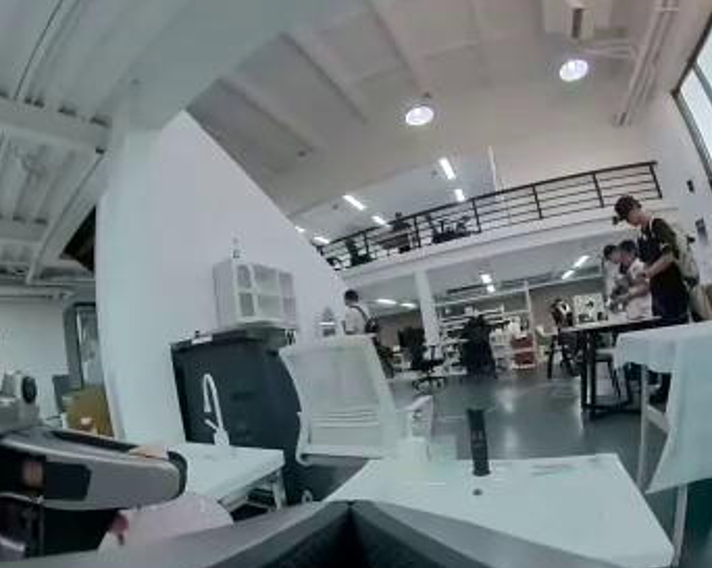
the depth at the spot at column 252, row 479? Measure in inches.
around 37 inches
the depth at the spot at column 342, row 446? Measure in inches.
around 48 inches
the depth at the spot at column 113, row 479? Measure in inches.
around 5 inches
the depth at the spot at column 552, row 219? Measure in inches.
around 204 inches
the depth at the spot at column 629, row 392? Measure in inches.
around 86 inches
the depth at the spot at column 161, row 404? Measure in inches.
around 59 inches
